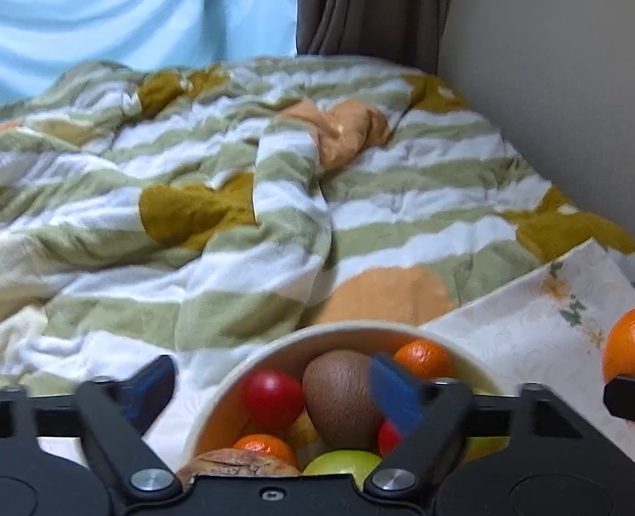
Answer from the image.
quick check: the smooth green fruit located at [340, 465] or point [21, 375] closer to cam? smooth green fruit located at [340, 465]
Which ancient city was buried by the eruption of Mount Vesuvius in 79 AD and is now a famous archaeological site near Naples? The city was Pompeii.
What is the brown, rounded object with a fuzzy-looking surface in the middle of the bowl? It appears to be a kiwi fruit.
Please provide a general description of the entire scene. A bowl of assorted fruit stands in front of a bed covered with a rumpled, striped and patterned blanket. Dark gripper parts with blue tips extend across the foreground, and curtains and a plain wall are visible behind the bed.
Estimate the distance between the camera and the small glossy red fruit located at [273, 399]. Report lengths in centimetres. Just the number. 20.3
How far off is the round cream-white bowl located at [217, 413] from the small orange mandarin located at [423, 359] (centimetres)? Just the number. 11.3
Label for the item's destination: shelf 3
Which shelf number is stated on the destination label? Shelf 3
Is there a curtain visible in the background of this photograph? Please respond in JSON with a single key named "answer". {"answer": "yes"}
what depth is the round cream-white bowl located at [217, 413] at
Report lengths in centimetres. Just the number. 19.6
